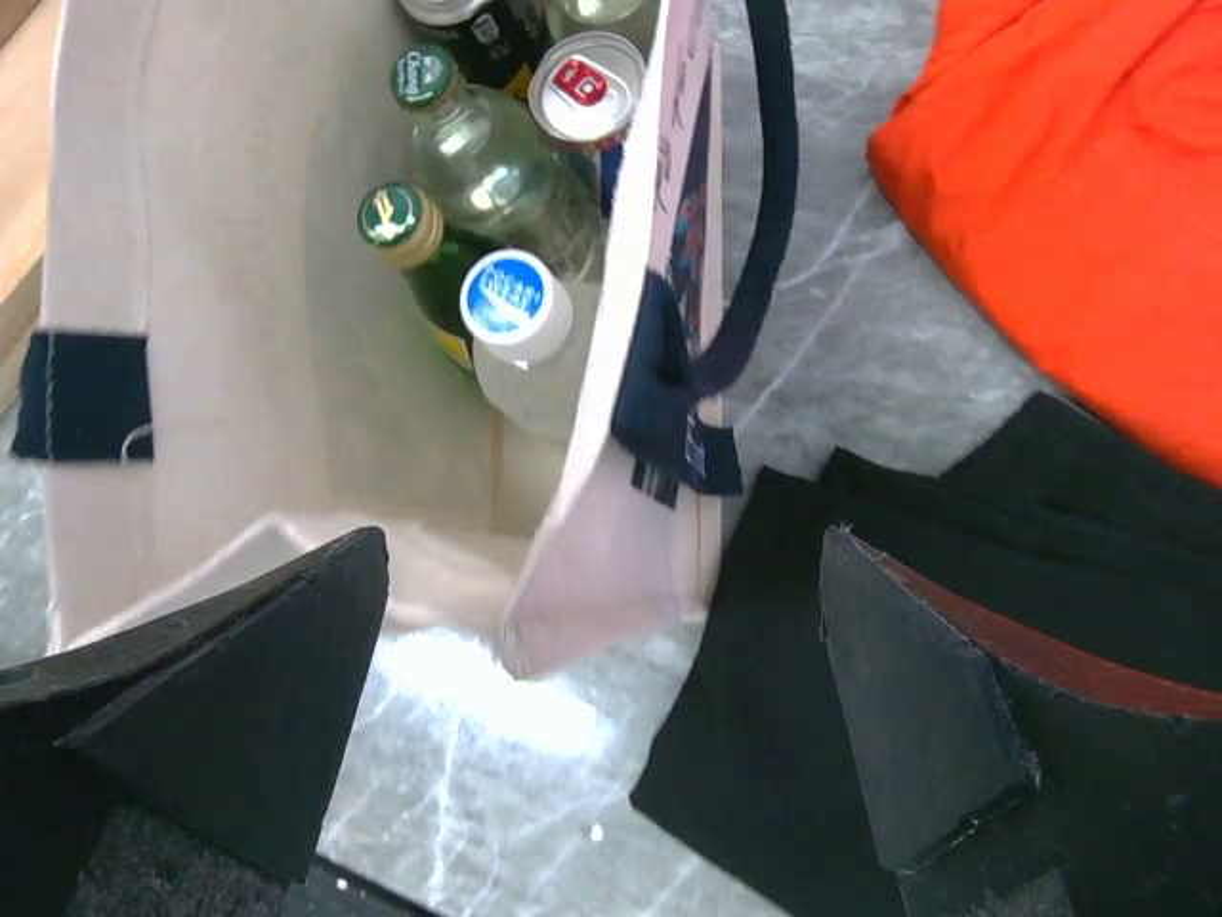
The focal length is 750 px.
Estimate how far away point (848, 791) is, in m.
0.356
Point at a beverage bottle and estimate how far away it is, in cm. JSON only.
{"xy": [405, 228], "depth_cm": 26.1}
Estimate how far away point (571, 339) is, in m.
0.236
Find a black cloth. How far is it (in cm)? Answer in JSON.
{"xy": [1054, 539], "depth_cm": 33.5}
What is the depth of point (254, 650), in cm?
10.1
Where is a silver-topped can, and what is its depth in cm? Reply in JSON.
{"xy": [587, 85], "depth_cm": 31.7}
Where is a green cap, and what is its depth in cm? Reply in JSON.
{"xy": [422, 75], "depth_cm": 29.1}
